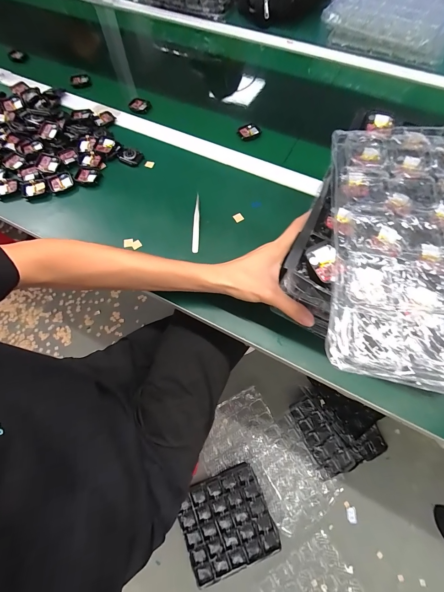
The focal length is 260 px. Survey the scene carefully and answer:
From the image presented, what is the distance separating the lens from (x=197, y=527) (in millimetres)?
848

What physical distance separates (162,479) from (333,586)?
2.691 ft

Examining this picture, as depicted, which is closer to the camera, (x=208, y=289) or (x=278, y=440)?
(x=208, y=289)

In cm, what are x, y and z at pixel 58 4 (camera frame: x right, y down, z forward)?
(-56.7, -101.0, 91.2)

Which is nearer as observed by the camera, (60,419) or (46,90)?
(60,419)

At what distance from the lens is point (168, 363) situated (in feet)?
1.558

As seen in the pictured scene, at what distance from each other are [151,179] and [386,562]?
127.2 centimetres

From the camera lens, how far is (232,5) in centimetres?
77.3

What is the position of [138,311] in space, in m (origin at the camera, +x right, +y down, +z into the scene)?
(-0.382, 0.070, 1.204)

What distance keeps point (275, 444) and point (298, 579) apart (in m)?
0.363

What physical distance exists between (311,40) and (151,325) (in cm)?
86.2

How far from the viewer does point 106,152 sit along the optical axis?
526 millimetres

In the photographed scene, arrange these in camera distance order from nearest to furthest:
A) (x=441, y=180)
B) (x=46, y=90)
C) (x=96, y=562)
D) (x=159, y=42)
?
(x=96, y=562), (x=441, y=180), (x=46, y=90), (x=159, y=42)

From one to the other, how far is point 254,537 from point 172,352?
0.776m

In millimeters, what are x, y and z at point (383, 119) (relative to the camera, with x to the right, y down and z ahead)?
(214, -235, 349)

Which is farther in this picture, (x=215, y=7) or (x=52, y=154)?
(x=215, y=7)

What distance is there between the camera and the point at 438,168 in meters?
0.297

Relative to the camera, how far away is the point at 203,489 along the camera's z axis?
878 millimetres

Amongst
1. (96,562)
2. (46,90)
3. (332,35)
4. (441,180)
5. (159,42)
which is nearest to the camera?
(96,562)

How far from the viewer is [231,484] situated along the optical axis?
88.2 centimetres

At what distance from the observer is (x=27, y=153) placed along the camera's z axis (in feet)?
1.731

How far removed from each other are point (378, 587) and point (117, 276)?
1185 mm

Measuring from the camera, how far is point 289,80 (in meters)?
0.671
